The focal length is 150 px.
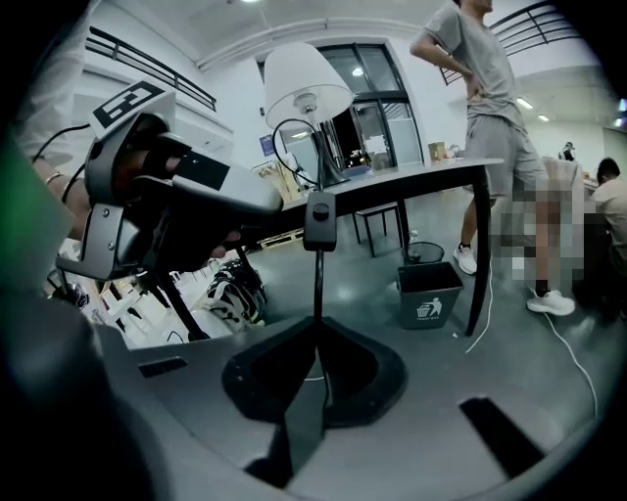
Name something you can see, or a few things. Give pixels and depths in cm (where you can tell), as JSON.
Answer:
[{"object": "black inline switch", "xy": [318, 220]}, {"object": "grey bin", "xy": [429, 293], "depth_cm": 46.9}]

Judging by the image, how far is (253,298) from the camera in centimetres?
95.5

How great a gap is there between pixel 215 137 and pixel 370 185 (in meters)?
3.646

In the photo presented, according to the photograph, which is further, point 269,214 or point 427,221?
point 427,221

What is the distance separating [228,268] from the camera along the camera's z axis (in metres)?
1.087

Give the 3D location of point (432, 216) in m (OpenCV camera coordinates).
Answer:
(1.538, -0.403, 1.678)

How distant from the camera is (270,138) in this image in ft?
9.142

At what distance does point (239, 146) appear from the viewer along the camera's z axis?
2811 mm

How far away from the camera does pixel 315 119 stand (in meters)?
0.313

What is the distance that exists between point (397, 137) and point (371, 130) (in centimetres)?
71.7

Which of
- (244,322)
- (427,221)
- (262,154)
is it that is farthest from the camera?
(262,154)

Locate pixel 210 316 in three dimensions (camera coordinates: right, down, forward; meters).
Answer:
(-0.548, 0.357, 0.623)

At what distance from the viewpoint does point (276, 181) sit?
312.3 centimetres

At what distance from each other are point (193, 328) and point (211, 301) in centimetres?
26.0

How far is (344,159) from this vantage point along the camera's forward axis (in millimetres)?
2956

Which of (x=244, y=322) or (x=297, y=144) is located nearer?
(x=244, y=322)

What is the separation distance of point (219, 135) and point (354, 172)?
294.4 cm

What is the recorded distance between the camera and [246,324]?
773mm
